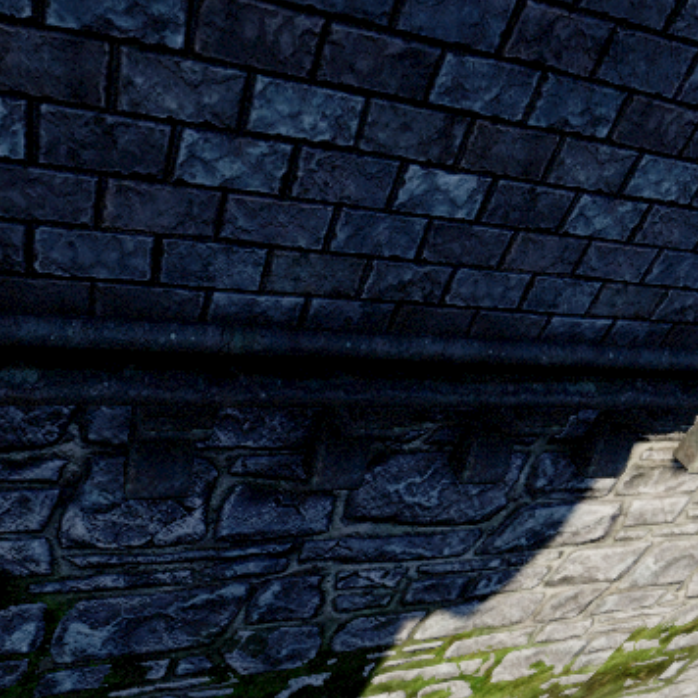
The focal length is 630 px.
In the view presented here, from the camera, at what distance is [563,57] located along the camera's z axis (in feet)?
6.62

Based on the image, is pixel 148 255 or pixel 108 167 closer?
pixel 108 167

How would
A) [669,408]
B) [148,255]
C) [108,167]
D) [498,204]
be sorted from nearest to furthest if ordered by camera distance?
[108,167], [148,255], [498,204], [669,408]

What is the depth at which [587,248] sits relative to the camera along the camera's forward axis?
2.59m

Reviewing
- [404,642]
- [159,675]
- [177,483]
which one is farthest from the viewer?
[404,642]

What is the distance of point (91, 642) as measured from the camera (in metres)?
4.20

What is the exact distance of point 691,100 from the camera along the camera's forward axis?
90.1 inches

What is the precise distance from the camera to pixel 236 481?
3.62 meters

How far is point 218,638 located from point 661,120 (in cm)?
432

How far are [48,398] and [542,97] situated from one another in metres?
2.06

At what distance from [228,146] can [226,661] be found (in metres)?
4.35

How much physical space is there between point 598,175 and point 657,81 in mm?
358

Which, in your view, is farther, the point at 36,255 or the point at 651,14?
the point at 651,14

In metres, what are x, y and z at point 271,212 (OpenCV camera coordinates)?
(-0.26, -0.46, 2.04)

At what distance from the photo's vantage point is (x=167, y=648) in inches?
179

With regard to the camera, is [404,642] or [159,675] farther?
[404,642]

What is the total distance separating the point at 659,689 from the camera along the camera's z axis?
905 cm

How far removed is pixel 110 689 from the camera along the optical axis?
467cm

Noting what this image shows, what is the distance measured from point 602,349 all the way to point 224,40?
2.19m

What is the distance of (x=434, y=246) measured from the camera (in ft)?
7.68

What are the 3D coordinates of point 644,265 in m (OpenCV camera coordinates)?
(1.26, -0.37, 2.77)

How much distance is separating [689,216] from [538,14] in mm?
1219

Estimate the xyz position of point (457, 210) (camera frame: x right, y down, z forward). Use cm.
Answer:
(39, -51, 227)
